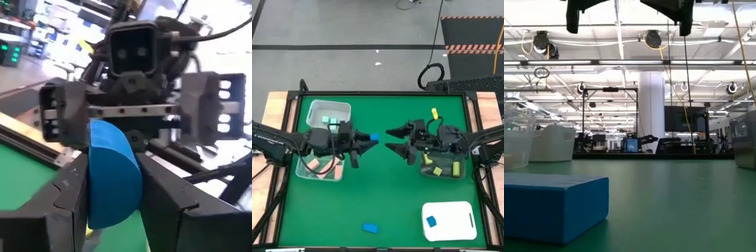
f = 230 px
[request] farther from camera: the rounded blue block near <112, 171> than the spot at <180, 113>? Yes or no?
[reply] No
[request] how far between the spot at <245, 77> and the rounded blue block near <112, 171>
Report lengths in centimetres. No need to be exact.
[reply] About 16 cm
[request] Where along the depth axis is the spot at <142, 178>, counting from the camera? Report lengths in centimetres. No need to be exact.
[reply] About 9 cm
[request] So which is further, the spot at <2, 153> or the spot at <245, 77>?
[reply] The spot at <2, 153>
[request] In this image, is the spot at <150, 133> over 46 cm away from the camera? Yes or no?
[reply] No
